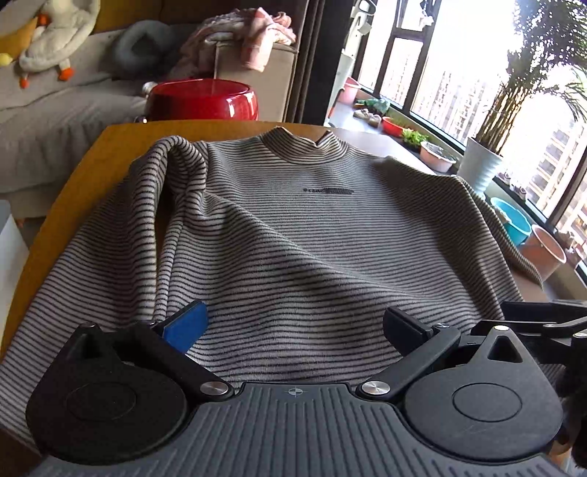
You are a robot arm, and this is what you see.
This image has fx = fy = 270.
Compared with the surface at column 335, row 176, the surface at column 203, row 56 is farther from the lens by 351 mm.
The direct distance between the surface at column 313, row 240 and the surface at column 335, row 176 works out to 116 mm.
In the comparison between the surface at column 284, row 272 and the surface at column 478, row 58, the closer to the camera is the surface at column 284, row 272.
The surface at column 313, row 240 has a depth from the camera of 223 mm.
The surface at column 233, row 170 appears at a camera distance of 275 mm.
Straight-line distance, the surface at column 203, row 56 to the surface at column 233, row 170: 652 mm.
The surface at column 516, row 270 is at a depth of 250 mm.
